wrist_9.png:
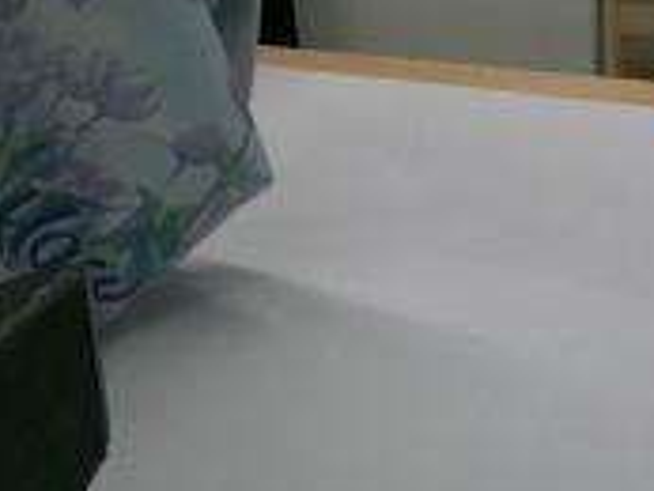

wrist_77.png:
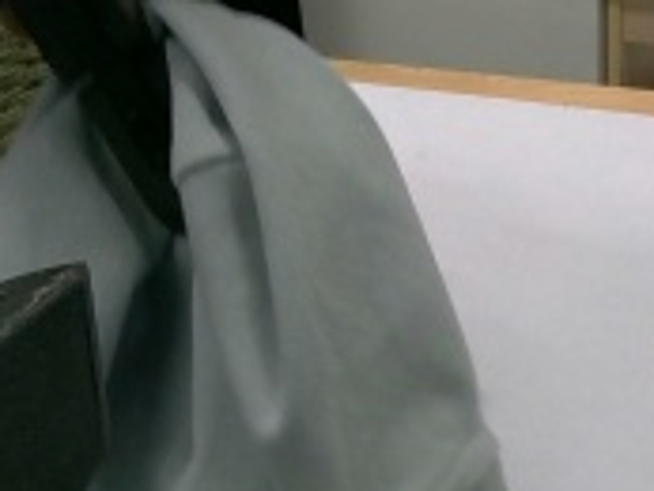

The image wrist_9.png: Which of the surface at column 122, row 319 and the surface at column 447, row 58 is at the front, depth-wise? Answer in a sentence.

That's the surface at column 122, row 319.

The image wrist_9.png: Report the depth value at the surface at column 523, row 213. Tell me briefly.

Approximately 38.1 cm.

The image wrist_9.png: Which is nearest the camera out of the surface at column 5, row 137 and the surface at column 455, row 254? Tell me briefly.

Going with the surface at column 5, row 137.

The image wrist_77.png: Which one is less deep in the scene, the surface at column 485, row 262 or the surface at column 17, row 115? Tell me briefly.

The surface at column 485, row 262, it seems.

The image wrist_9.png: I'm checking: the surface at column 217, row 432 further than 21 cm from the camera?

Yes

